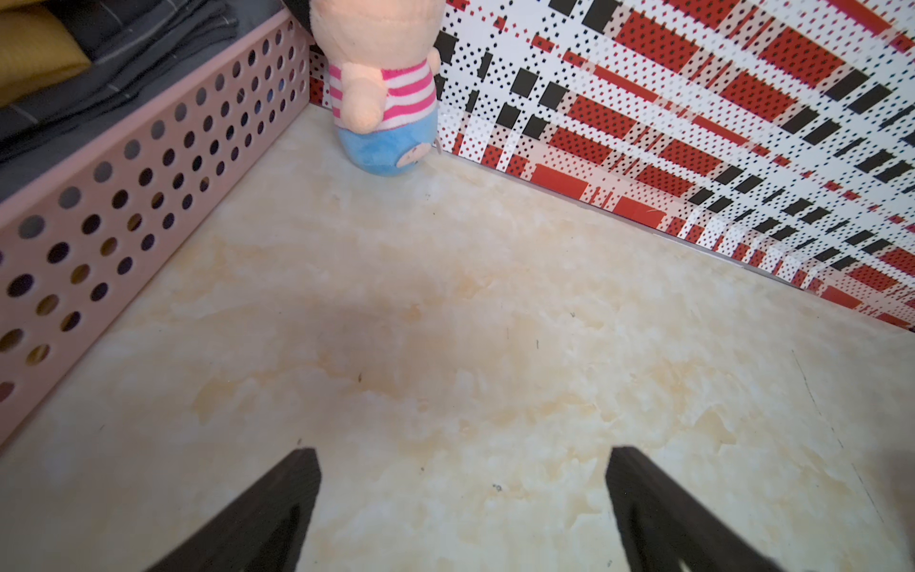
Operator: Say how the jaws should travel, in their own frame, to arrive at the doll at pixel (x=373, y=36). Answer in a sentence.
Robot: The doll at pixel (x=373, y=36) is 4.9 centimeters left, 12.2 centimeters up and 15.9 centimeters forward.
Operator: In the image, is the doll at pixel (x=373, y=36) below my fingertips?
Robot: No.
